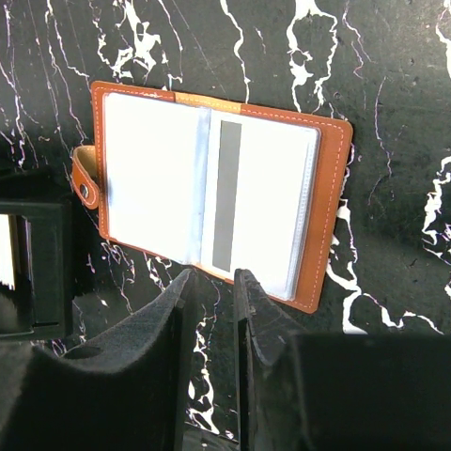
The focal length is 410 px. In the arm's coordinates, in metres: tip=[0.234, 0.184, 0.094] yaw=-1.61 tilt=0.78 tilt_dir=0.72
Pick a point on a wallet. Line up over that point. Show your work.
Wallet: pixel (208, 174)
Where the gripper would land: (298, 224)
Error right in the picture ~ -0.055 m
Error up in the picture ~ 0.020 m
Picture right, in the arm's axes = (cos(yaw), sin(yaw)) = (cos(-1.61), sin(-1.61)) = (-0.039, -0.999)
Picture up, in the arm's axes = (-sin(yaw), cos(yaw)) = (0.999, -0.039)
Move = error right * picture right + error up * picture up = -0.055 * (-0.039, -0.999) + 0.020 * (0.999, -0.039) = (0.022, 0.054) m
Goal = tip + move = (0.234, 0.184) + (0.022, 0.054) = (0.256, 0.238) m
Length of the move = sqrt(0.022**2 + 0.054**2) = 0.058 m
Lined up before moving (within 0.02 m)? 0.058 >= 0.02, so no
